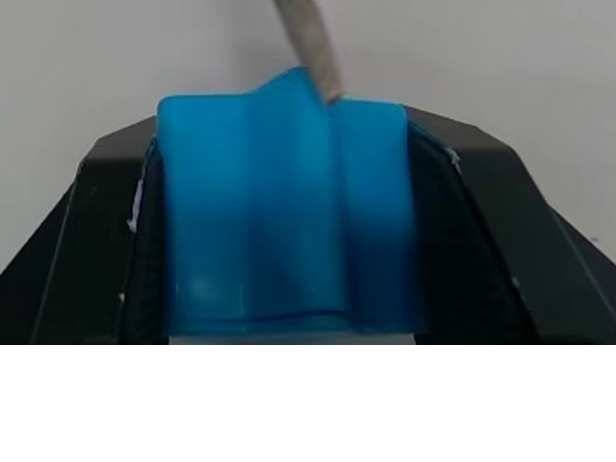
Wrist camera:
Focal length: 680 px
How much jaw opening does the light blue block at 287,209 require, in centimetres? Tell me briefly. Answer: The light blue block at 287,209 is roughly 2.9 centimetres across.
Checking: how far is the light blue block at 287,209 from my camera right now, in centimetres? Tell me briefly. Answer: The camera is separated from the light blue block at 287,209 by 7.6 centimetres.
